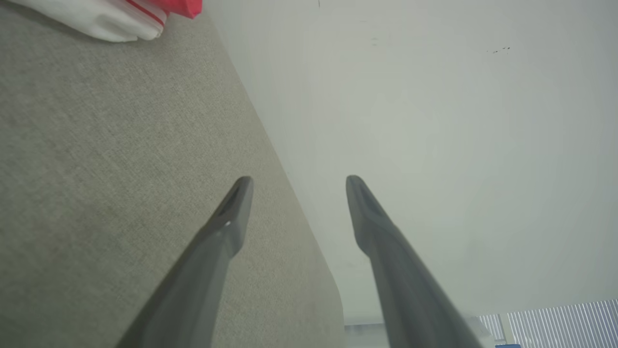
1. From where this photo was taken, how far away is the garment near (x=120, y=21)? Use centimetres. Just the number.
15.6
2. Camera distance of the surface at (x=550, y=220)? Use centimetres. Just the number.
73.5
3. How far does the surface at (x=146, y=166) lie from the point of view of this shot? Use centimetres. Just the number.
17.8
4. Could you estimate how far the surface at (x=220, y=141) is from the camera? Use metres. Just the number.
0.276
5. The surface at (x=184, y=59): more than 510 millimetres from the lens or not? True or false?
false
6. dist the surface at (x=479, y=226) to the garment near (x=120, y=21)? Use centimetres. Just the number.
98.3
